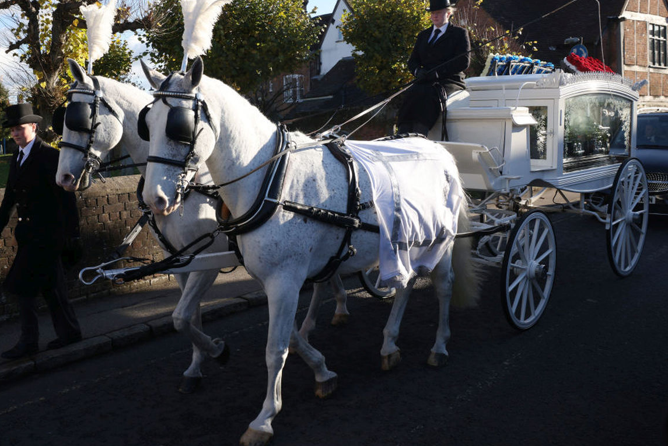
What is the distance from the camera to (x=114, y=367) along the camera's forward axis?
17.3 feet

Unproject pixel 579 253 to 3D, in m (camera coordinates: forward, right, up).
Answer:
(8.90, 3.48, -0.43)

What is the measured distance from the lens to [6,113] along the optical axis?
5.06 meters

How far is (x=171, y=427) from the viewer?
4.10m

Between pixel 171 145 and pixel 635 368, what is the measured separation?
387 centimetres

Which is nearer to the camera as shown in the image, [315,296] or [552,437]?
[552,437]

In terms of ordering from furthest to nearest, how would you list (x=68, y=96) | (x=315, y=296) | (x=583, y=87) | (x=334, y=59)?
1. (x=334, y=59)
2. (x=583, y=87)
3. (x=315, y=296)
4. (x=68, y=96)

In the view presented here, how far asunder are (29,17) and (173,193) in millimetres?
8843

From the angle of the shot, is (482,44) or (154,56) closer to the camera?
(482,44)

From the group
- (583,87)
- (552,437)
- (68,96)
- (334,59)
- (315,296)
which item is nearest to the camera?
(552,437)

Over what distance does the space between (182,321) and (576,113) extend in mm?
4803

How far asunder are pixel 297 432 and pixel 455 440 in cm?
98

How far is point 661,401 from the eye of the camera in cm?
434

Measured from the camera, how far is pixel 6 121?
5.06 meters

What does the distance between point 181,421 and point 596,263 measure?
6155 mm

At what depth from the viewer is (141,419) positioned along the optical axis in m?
4.23

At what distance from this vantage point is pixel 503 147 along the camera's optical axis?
5.93m

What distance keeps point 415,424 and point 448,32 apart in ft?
13.4

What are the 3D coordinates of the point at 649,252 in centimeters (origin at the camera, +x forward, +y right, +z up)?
(881, 441, -41)

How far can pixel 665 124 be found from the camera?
466 inches

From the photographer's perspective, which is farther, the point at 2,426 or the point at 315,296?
the point at 315,296

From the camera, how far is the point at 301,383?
480 cm

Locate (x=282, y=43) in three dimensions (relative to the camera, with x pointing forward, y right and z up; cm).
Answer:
(1511, -126, 439)
